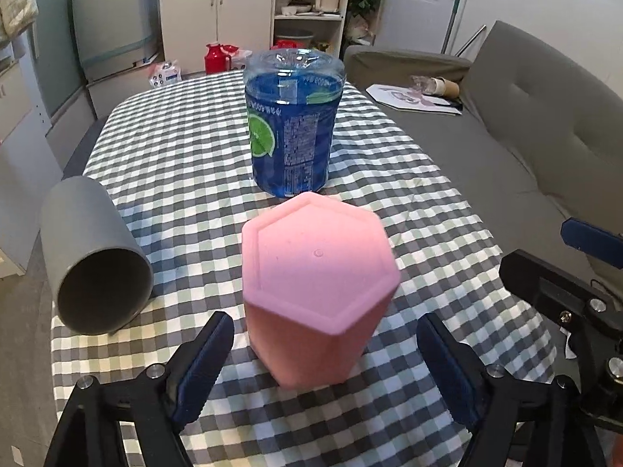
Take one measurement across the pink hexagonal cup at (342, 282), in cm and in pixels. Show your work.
True size ≈ 4.8 cm
Endpoints: (244, 306), (398, 269)
Size in the image = √((398 - 244)² + (306 - 269)²) = 158 px
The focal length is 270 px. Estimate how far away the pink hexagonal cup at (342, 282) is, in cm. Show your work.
Depth = focal length · true size / size in the image = 270 · 4.8 / 158 = 8.2 cm
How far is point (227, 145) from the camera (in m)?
0.262
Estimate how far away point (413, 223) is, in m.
0.223
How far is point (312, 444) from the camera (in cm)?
12.2
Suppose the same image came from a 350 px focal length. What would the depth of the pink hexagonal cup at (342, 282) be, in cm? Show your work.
Depth = focal length · true size / size in the image = 350 · 4.8 / 158 = 10.6 cm
